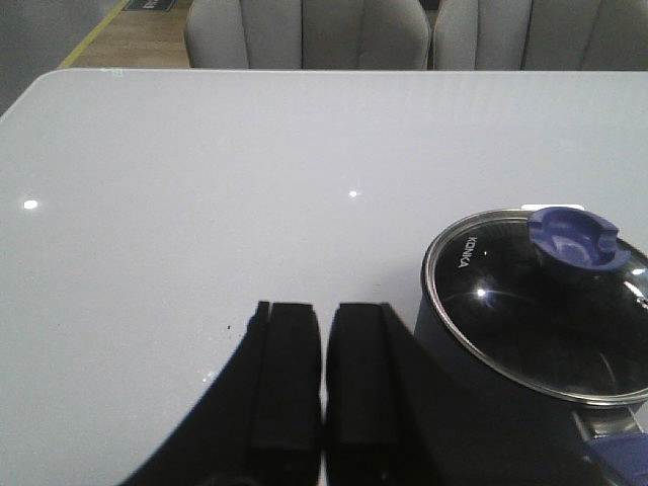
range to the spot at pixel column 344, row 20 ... 105.3 cm
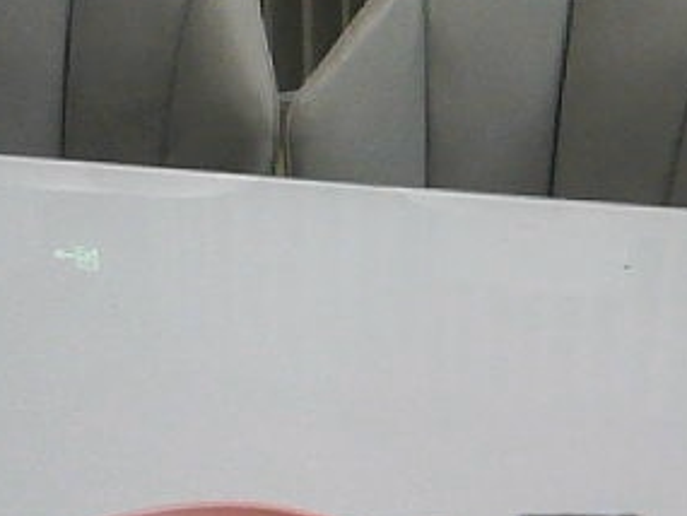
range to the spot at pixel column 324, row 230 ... 80.9 cm
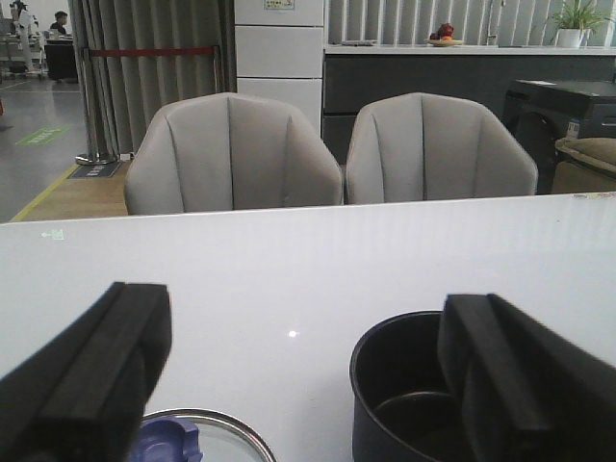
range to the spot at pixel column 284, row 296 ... 61.0 cm
